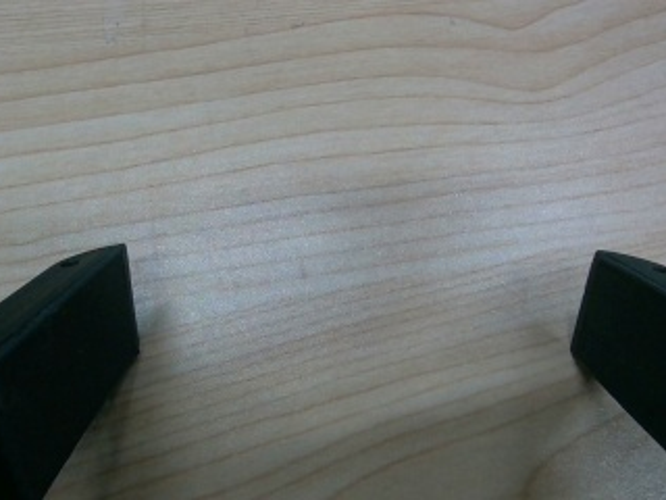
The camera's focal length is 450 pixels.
| straight-line distance point (127, 321) to point (359, 28) (metres) | 0.109 |
| point (515, 265)/point (639, 276) closer to camera | point (639, 276) |
| farther of point (48, 461) and point (408, 411) | point (408, 411) |
| point (221, 63) camera depth (metres) | 0.132 |
| point (359, 28) camera range (metres) | 0.139 |
| measured depth of point (127, 321) (metres) | 0.083 |
| point (408, 411) → point (221, 63) length (metres) | 0.108 |
